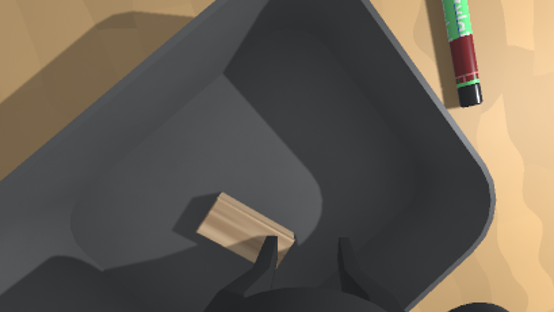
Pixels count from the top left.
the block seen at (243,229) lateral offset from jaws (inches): left: 1.4
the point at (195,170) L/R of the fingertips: left
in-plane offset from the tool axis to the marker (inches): right: 3.4, then up: 5.2
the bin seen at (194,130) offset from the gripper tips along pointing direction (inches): 0.8
